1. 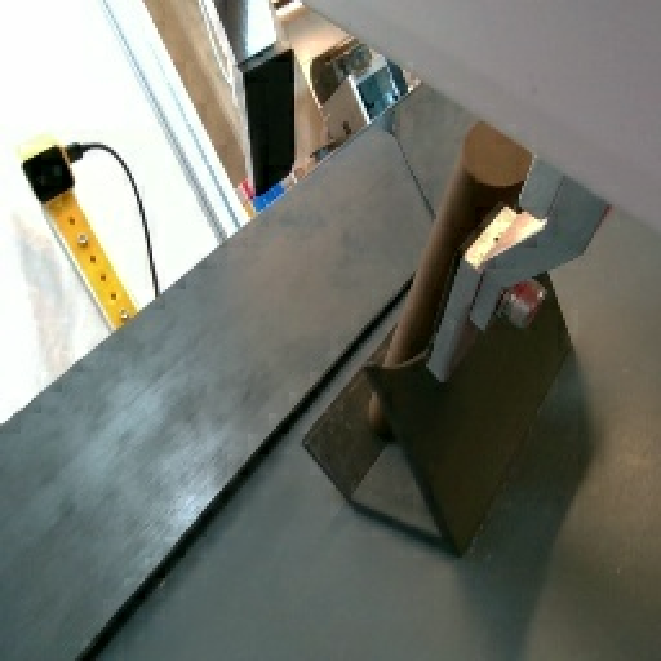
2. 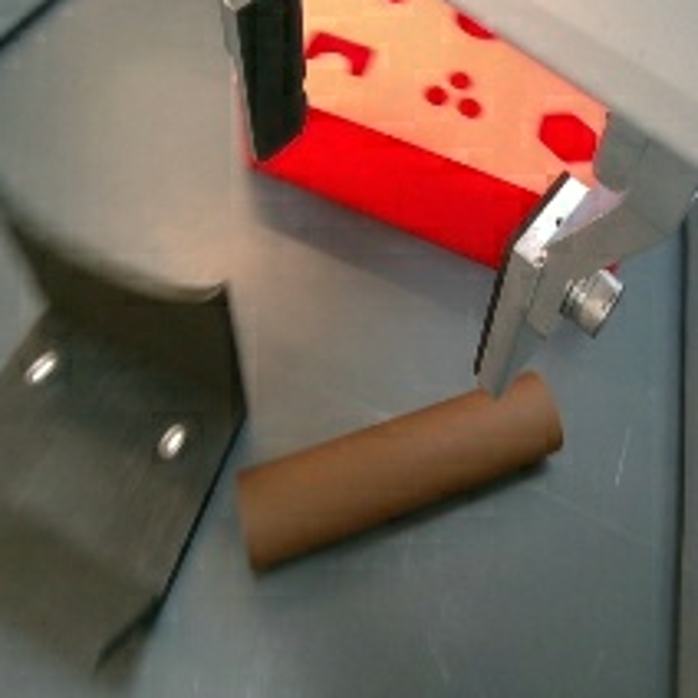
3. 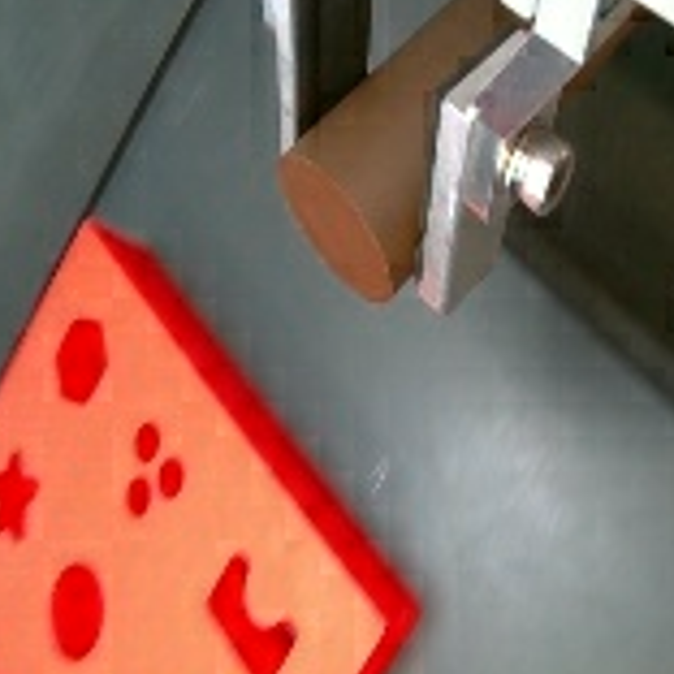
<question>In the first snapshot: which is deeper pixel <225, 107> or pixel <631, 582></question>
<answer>pixel <225, 107></answer>
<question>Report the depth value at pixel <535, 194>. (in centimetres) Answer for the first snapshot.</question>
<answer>about 9.5 cm</answer>
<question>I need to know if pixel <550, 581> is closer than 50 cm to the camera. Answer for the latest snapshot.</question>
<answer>yes</answer>
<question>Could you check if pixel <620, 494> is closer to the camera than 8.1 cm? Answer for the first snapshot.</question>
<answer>no</answer>
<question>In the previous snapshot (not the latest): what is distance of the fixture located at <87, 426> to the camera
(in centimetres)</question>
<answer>about 24.6 cm</answer>
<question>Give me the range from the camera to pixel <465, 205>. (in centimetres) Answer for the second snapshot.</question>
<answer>about 28.9 cm</answer>
